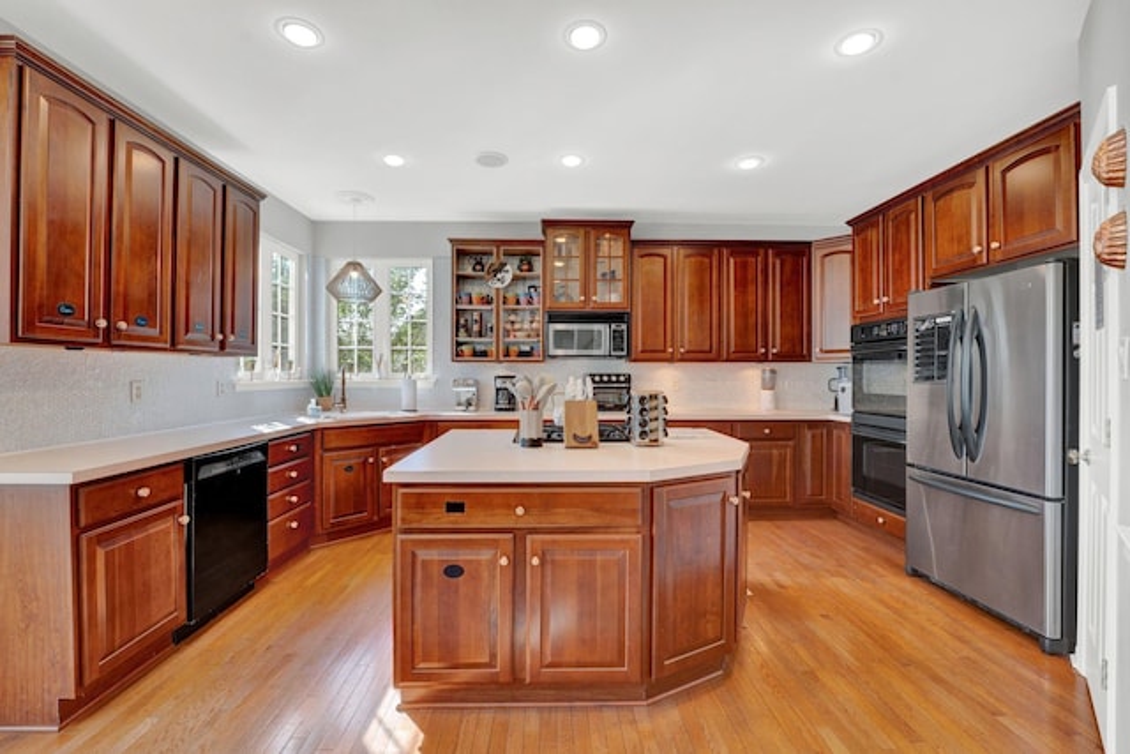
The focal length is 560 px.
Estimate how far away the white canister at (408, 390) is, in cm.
496.5
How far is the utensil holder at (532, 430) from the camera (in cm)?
245.9
